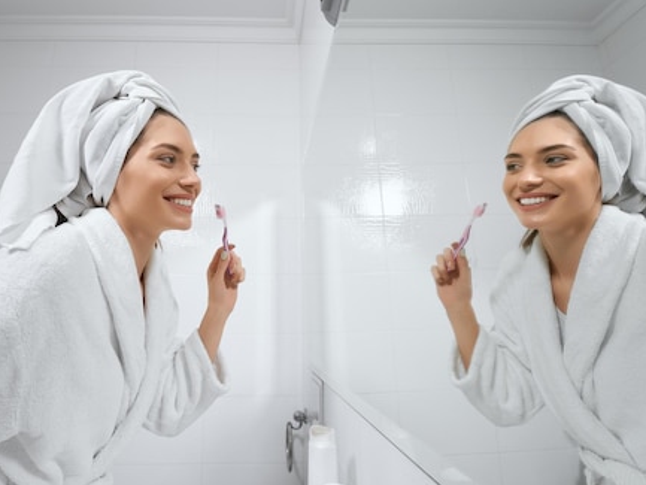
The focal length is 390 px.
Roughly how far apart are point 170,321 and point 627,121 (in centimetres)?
83

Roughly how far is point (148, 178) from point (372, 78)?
17.2 inches

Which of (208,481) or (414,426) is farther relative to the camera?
(208,481)

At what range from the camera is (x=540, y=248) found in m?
0.29

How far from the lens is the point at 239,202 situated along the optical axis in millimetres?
1568

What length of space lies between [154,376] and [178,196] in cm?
36

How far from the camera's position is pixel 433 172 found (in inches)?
17.8

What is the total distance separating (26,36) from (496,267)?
2.13m

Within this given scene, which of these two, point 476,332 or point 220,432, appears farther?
point 220,432

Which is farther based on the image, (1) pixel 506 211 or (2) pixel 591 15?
(1) pixel 506 211

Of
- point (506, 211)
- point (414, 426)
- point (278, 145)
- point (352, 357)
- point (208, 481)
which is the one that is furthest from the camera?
point (278, 145)

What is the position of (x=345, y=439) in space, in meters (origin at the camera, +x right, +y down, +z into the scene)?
(0.05, 0.44, 0.89)

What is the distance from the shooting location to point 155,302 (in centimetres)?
77

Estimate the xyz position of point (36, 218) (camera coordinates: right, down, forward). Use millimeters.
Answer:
(-486, -40, 620)

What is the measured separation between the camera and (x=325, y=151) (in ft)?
3.64

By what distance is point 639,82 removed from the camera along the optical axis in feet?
0.74

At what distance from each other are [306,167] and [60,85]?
1122 millimetres

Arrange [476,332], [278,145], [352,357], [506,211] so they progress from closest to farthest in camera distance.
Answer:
[506,211] < [476,332] < [352,357] < [278,145]

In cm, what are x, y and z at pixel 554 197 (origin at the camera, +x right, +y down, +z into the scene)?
(14, -3, 27)

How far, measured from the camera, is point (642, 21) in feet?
0.75

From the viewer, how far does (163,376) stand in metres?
0.87

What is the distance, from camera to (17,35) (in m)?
1.61

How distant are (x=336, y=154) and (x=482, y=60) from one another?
1.99 ft
